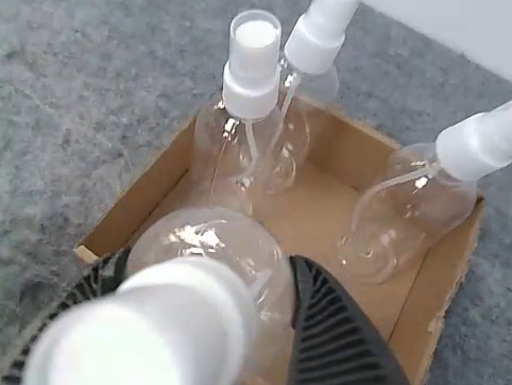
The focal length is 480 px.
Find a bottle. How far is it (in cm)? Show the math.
Position in the image: (424, 194)
Opposite edges: (412, 145), (467, 215)
Span in pixels = √((467 − 412)² + (215 − 145)²) = 89 px
Real span ≈ 3.7 cm
Distance from the camera = focal length × real span / span in pixels = 480 × 3.7 / 89 = 20.0 cm
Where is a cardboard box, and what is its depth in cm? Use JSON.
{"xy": [406, 306], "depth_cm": 27.0}
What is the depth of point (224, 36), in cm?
37.8
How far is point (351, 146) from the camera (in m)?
0.289
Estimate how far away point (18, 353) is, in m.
0.085
